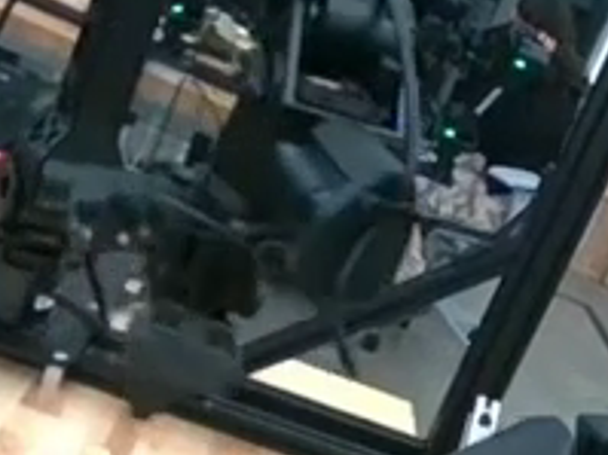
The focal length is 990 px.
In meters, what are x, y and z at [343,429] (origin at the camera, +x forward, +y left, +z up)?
(0.877, -0.037, -0.179)

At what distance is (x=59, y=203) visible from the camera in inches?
30.83

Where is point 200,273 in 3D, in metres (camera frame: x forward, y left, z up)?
(0.543, 0.053, -0.025)

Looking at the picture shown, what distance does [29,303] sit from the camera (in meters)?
0.816

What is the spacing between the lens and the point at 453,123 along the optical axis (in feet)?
7.756

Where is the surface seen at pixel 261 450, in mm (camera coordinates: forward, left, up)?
(814, 32, -182)

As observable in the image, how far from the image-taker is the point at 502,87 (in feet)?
7.517

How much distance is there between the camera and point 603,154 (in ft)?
2.416

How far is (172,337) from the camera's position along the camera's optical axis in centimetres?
54.4

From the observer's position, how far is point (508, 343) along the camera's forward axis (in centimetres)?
78.6

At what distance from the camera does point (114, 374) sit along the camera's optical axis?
82.0 cm

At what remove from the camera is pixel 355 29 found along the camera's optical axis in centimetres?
54.8
